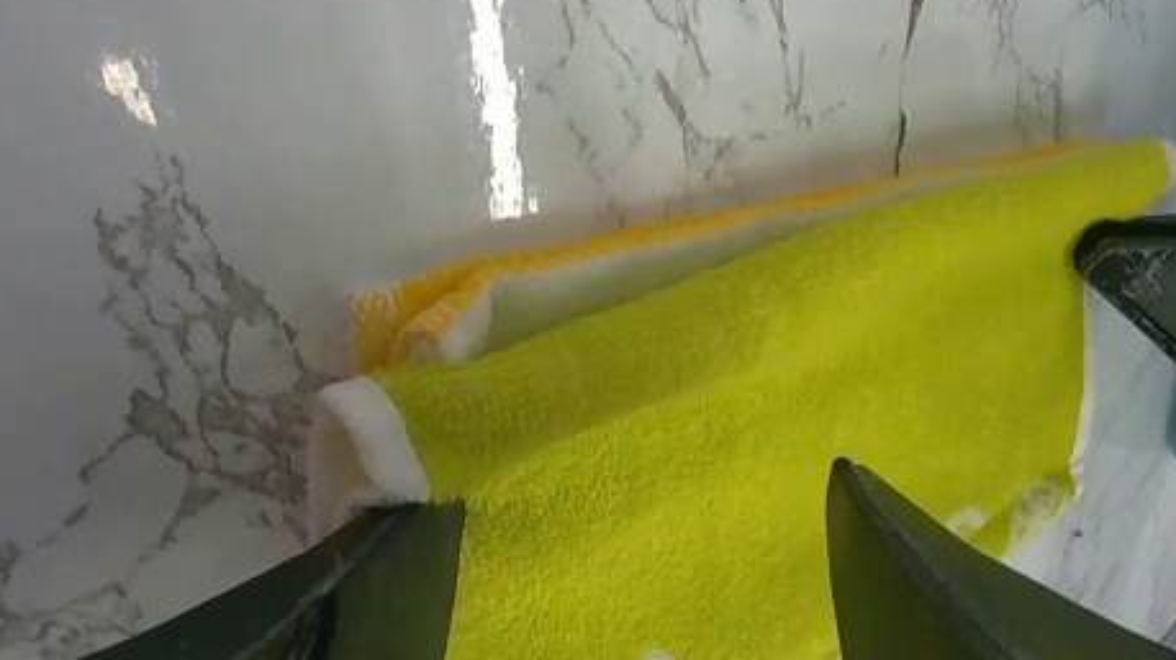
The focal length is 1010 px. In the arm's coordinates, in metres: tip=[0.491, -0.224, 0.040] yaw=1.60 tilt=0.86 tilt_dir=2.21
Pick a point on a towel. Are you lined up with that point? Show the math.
Towel: pixel (635, 453)
Going straight down, the gripper lands at: (585, 454)
Offset right in the image ≈ 0.012 m
Offset up in the image ≈ -0.006 m
Image right, in the arm's axes = (cos(yaw), sin(yaw)) = (cos(1.60), sin(1.60)) = (-0.029, 1.000)
Image up, in the arm's axes = (-sin(yaw), cos(yaw)) = (-1.000, -0.029)
Move = offset right × image right + offset up × image up = 0.012 × (-0.029, 1.000) + (-0.006) × (-1.000, -0.029) = (0.006, 0.012) m
New position = tip + move = (0.491, -0.224) + (0.006, 0.012) = (0.497, -0.212) m
Length of the move = √(0.006² + 0.012²) = 0.013 m
Lined up (within 0.02 m)? 0.013 < 0.02, so yes
